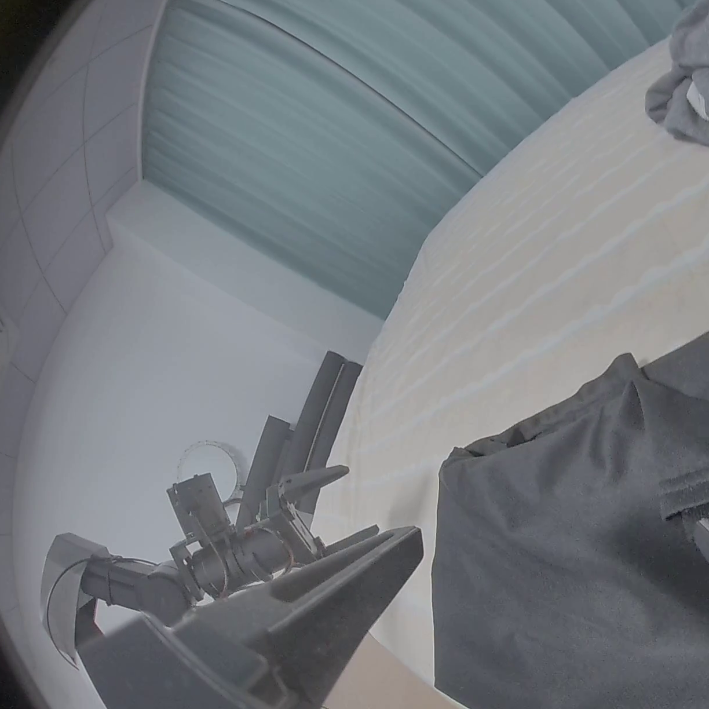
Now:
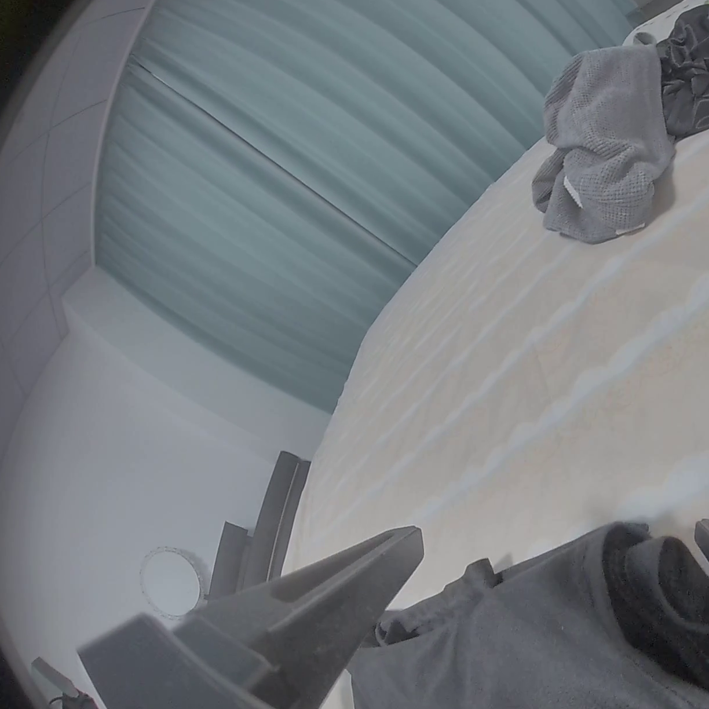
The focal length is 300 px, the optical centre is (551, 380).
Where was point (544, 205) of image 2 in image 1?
[659, 112]
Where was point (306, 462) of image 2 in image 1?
[352, 363]
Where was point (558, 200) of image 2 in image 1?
[681, 107]
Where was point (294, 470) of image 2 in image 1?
[339, 371]
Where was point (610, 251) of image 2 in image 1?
out of view
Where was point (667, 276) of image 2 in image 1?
out of view
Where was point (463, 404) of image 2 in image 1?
[581, 262]
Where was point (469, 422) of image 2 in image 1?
[590, 274]
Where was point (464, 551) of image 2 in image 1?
[592, 366]
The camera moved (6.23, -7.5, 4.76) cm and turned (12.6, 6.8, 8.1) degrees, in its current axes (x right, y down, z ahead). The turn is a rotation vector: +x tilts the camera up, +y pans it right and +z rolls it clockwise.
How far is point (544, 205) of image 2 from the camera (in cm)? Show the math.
Same point in image 1: (659, 112)
Lens distortion: too large to triangulate
Depth ≈ 34.3 cm
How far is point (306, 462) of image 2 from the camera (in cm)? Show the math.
Same point in image 1: (352, 363)
Lens distortion: too large to triangulate
Depth ≈ 184.7 cm
